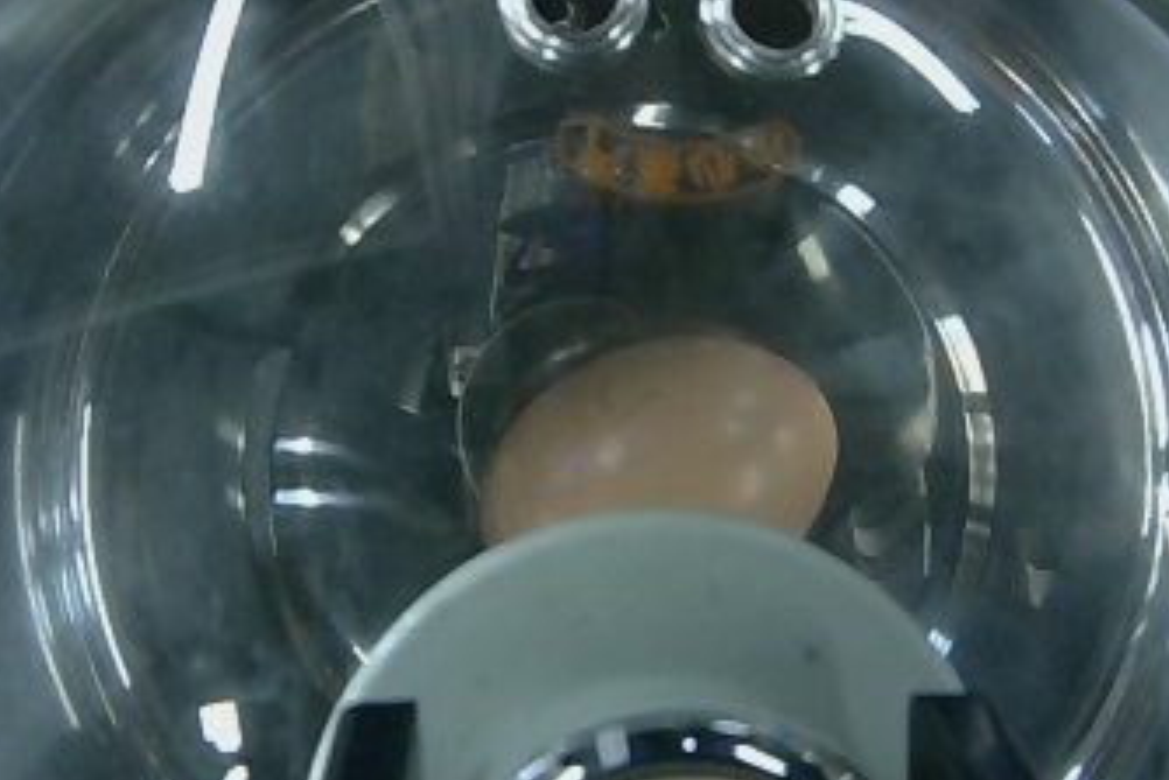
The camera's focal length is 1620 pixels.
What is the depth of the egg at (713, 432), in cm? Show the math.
Actual size ≈ 5.5 cm
Opposite edges: (499, 440), (835, 429)
Apparent size = √((835 − 499)² + (440 − 429)²) = 336 px
Depth = focal length × actual size / apparent size = 1620 × 5.5 / 336 = 26.5 cm
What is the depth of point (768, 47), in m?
0.227
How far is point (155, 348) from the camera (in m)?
0.233
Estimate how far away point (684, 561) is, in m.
0.153
